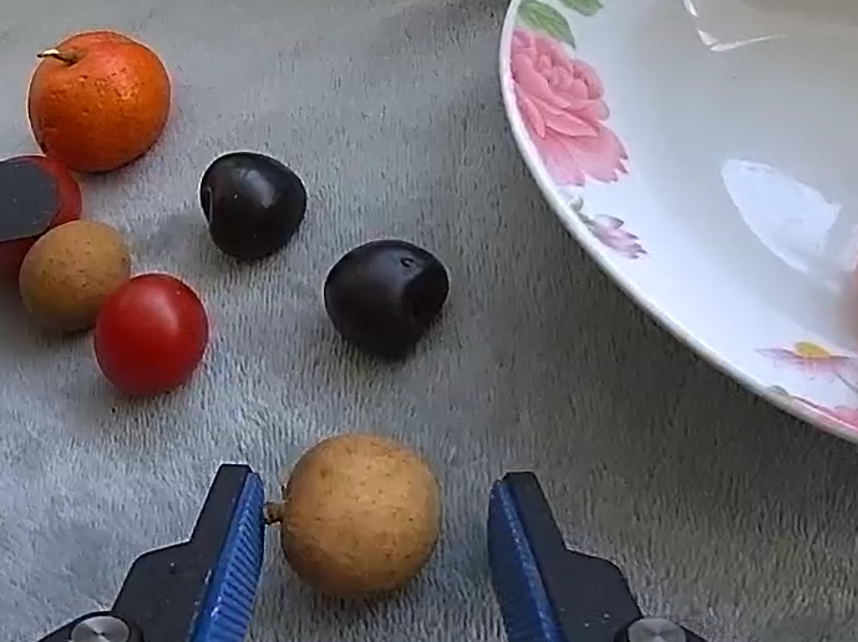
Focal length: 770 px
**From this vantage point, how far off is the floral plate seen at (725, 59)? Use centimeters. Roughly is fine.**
17 cm

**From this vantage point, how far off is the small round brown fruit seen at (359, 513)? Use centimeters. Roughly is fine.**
11 cm

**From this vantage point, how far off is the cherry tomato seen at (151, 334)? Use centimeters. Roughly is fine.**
15 cm

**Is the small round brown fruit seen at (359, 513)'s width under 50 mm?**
Yes

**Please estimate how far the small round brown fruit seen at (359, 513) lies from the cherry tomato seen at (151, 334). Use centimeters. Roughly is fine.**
6 cm

